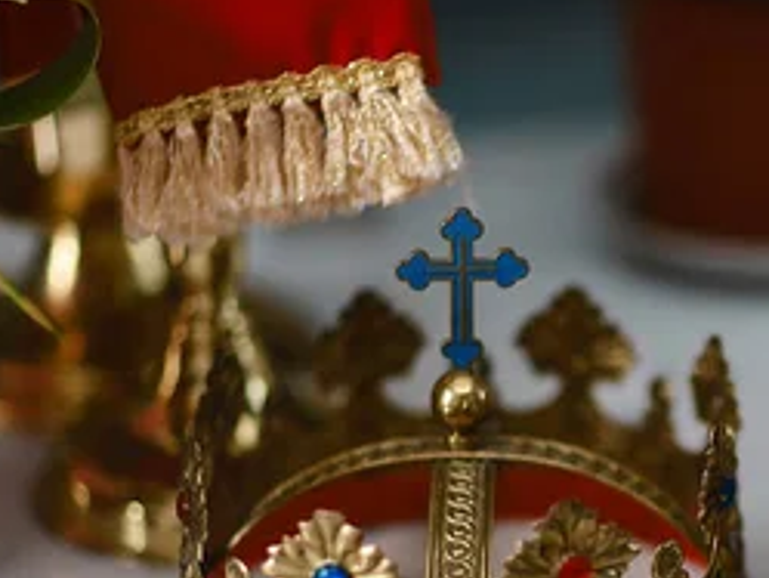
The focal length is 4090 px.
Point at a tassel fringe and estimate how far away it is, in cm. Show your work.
Location: (285, 153)
Edges: (121, 183), (446, 119)
Span in pixels = sqrt((446 - 121)^2 + (183 - 119)^2) = 331 px
Real span ≈ 11.3 cm
Distance = focal length * real span / span in pixels = 4090 * 11.3 / 331 = 139.6 cm
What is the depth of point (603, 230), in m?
1.852
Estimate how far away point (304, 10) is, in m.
1.391
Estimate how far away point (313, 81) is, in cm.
139.5
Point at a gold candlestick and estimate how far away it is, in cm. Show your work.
Location: (97, 344)
Edges: (60, 115), (128, 554)
Span in pixels = sqrt((128 - 60)^2 + (554 - 115)^2) = 444 px
Real span ≈ 17.6 cm
Distance = focal length * real span / span in pixels = 4090 * 17.6 / 444 = 162.1 cm
